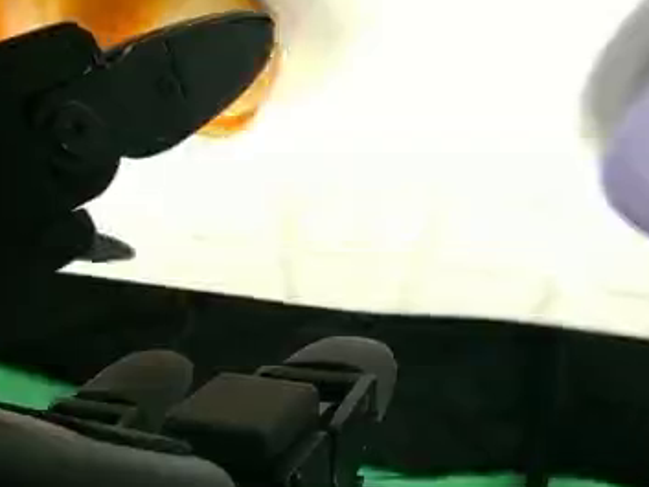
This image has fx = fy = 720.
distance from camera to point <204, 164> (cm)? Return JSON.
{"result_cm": 35.9}
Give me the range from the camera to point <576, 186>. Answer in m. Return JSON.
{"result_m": 0.342}
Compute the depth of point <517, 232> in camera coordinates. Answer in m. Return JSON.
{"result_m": 0.396}
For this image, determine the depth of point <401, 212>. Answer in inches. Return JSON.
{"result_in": 15.3}
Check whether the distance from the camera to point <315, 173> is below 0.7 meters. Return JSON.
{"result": true}
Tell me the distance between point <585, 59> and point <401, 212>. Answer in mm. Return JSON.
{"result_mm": 145}
